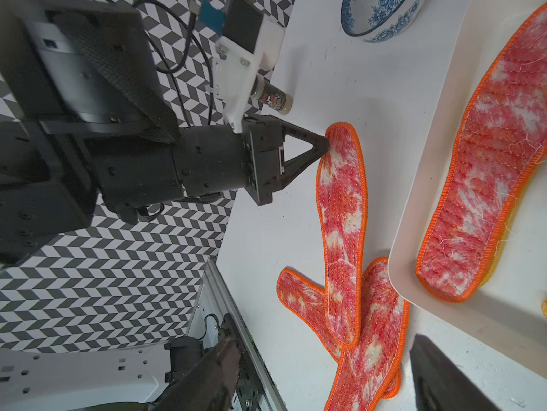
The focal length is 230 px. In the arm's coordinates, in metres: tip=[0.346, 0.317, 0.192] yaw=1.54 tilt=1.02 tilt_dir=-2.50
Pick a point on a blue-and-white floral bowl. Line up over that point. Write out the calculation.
Blue-and-white floral bowl: pixel (366, 20)
Spot straight below the gripper: (431, 313)
Error right in the picture ≈ -0.040 m
Error up in the picture ≈ 0.346 m
Picture right, in the arm's axes = (cos(yaw), sin(yaw)) = (cos(1.54), sin(1.54)) = (0.031, 1.000)
Picture up, in the arm's axes = (-sin(yaw), cos(yaw)) = (-1.000, 0.031)
Move = error right × picture right + error up × picture up = -0.040 × (0.031, 1.000) + 0.346 × (-1.000, 0.031) = (-0.347, -0.029) m
Target = tip + move = (0.346, 0.317) + (-0.347, -0.029) = (-0.001, 0.288) m
Length of the move = √((-0.347)² + (-0.029)²) = 0.348 m
Lined up before the move (within 0.02 m)? 0.348 ≥ 0.02, so no
